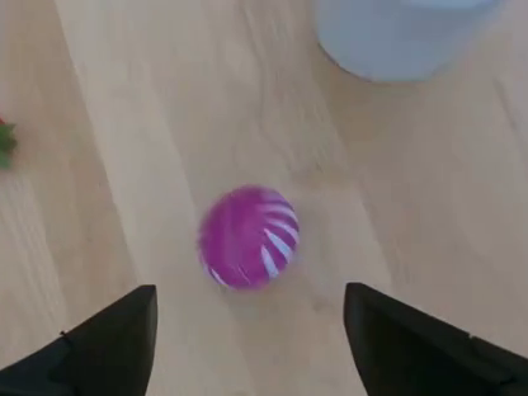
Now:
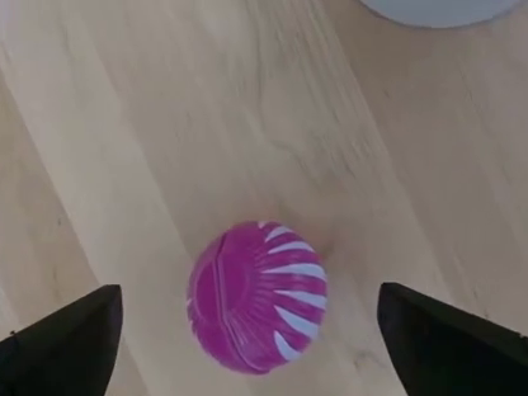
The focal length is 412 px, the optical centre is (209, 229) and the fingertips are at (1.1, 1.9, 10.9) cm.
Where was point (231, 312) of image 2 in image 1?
[234, 237]
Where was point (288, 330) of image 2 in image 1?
[274, 250]
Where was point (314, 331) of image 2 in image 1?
[290, 257]
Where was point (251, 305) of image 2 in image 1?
[250, 231]
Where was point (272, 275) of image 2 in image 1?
[266, 214]
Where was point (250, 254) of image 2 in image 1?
[251, 202]
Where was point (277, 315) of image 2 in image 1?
[267, 239]
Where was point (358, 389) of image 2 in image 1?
[316, 328]
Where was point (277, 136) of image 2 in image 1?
[270, 140]
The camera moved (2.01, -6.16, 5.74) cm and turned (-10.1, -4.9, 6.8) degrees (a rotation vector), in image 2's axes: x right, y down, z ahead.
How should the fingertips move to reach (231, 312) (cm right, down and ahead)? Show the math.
In image 1: (234, 237)
Lens distortion: small
Corrected for the turn = (234, 237) rotated by (10.1, 4.9, -6.8) degrees = (267, 158)
Disparity in y = 158 - 312 = -154 px
Pixels from centre = 158 - 229 = -71 px
Depth = (focal length · move down - pixels from centre · move ahead) / disparity = (412 · (-6.16) - (-71) · 5.74) / (-154) = (-2537.92 - (-407.54)) / (-154) = -2130.38 / (-154) = 13.8 cm
Right of the camera = (x - centre x) · depth / focal length = (231 - 209) · 13.8 / 412 = 0.7 cm
Down from the camera = (y - centre y) · depth / focal length = (312 - 229) · 13.8 / 412 = 2.8 cm
Offset = (right, down, depth) - fingertips = (0.7, 2.8, 13.8) - (1.1, 1.9, 10.9) = (-0.4, 0.9, 2.9) cm
Between the fingers? no
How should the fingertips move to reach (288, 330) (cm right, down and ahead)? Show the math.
In image 1: (274, 250)
Lens distortion: small
Corrected for the turn = (274, 250) rotated by (10.1, 4.9, -6.8) degrees = (309, 167)
Disparity in y = 167 - 330 = -163 px
Pixels from centre = 167 - 229 = -62 px
Depth = (focal length · move down - pixels from centre · move ahead) / disparity = (412 · (-6.16) - (-62) · 5.74) / (-163) = (-2537.92 - (-355.88)) / (-163) = -2182.04 / (-163) = 13.4 cm
Right of the camera = (x - centre x) · depth / focal length = (288 - 209) · 13.4 / 412 = 2.6 cm
Down from the camera = (y - centre y) · depth / focal length = (330 - 229) · 13.4 / 412 = 3.3 cm
Offset = (right, down, depth) - fingertips = (2.6, 3.3, 13.4) - (1.1, 1.9, 10.9) = (1.5, 1.4, 2.5) cm
Between the fingers? no
